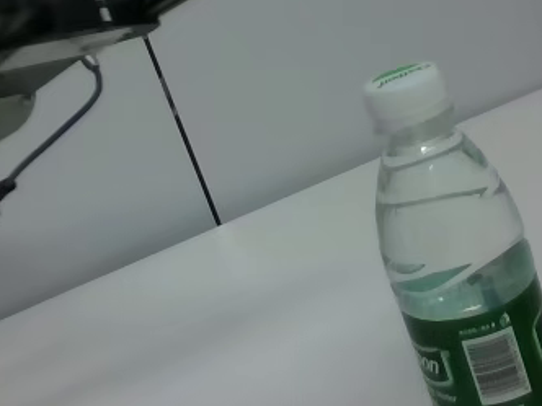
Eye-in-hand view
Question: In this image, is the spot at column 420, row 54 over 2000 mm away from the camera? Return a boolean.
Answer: false

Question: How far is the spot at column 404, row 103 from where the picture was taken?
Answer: 380 mm

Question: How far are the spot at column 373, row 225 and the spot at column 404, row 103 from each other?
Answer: 347 mm

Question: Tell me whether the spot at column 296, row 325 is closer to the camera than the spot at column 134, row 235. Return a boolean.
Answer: true

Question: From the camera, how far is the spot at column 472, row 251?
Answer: 389 mm

